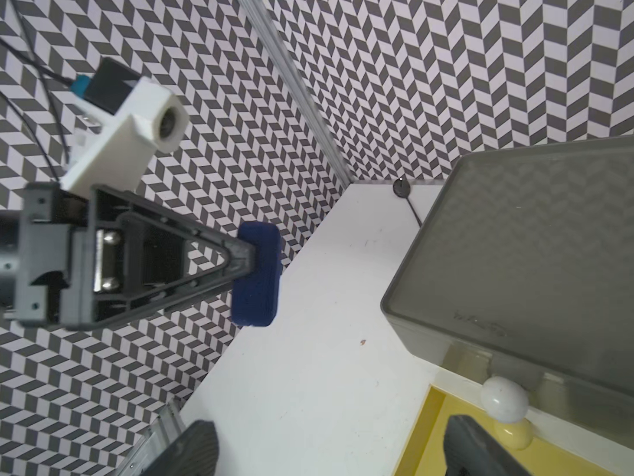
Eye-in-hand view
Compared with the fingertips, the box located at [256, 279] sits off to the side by 3.4 cm to the left.
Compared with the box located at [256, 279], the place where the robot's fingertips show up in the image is lower.
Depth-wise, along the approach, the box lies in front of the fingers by 9.2 cm.
